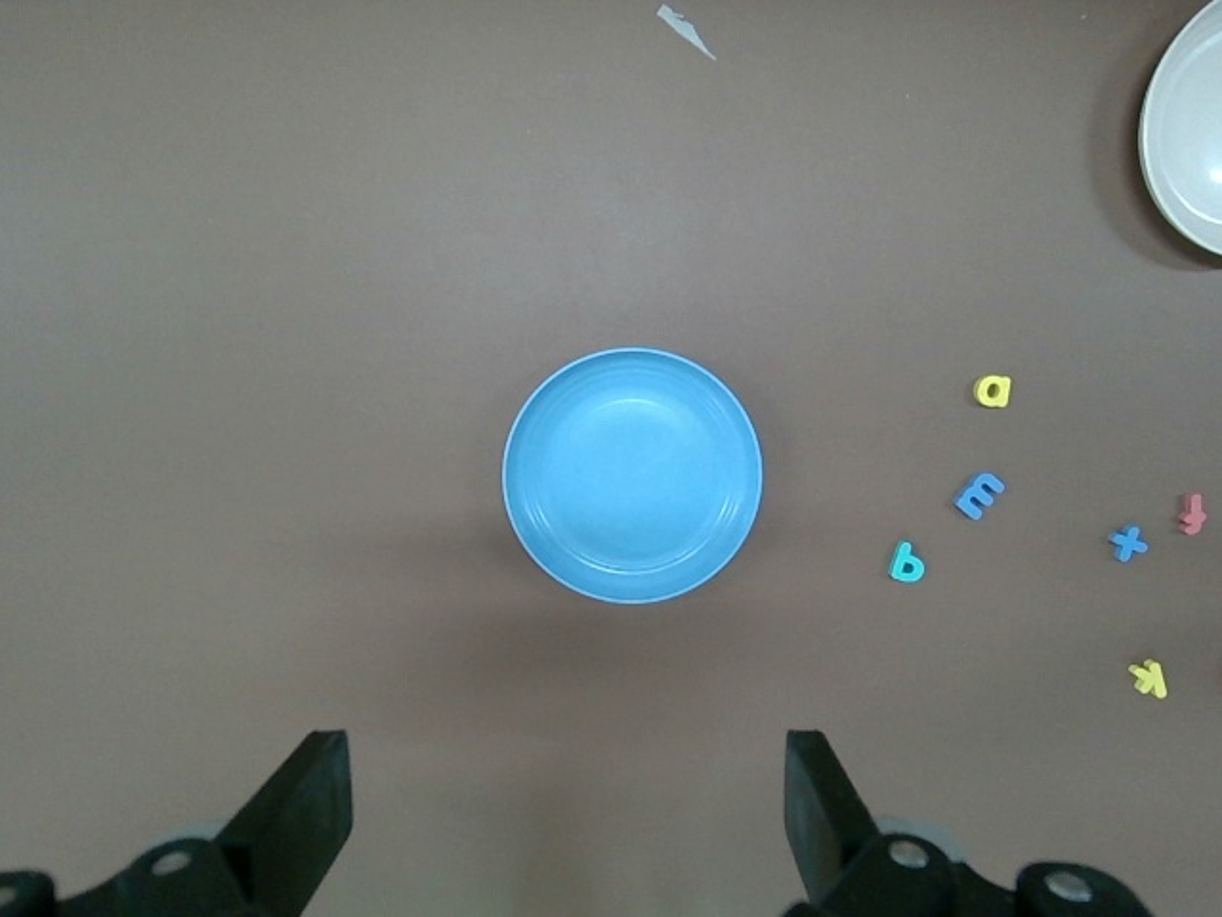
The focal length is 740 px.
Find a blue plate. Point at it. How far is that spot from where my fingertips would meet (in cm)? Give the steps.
Where the fingertips would meet: pixel (570, 746), depth ≈ 16.4 cm
Blue plate: pixel (634, 467), depth ≈ 58.1 cm
Forward = object depth − fingertip depth = 58.1 − 16.4 = 41.7 cm
Right of the fingertips ≈ 2.4 cm
Down from the fingertips ≈ -6.2 cm
Distance = √(forward² + right² + down²) = √(41.7² + 2.4² + (-6.2)²) = 42.2 cm
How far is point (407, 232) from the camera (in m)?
0.557
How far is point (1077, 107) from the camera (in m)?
0.552
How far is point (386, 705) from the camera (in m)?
0.612
